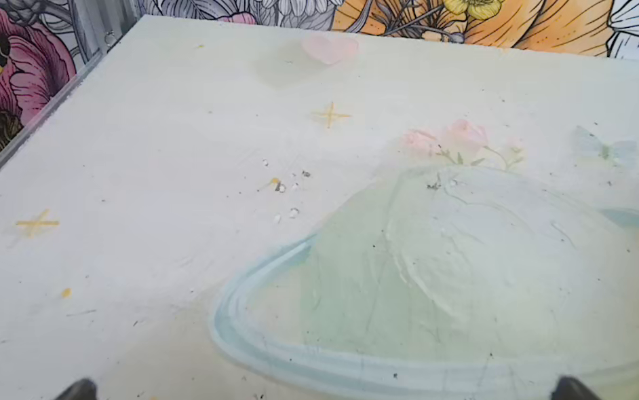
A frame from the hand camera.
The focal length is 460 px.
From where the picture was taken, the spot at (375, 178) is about 11.2 inches away.
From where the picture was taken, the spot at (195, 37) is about 15.8 inches away.
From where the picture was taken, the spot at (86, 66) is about 15.9 inches away.
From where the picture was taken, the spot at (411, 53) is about 14.7 inches away.
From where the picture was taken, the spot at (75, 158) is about 11.7 inches away.
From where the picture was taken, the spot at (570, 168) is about 11.3 inches away.
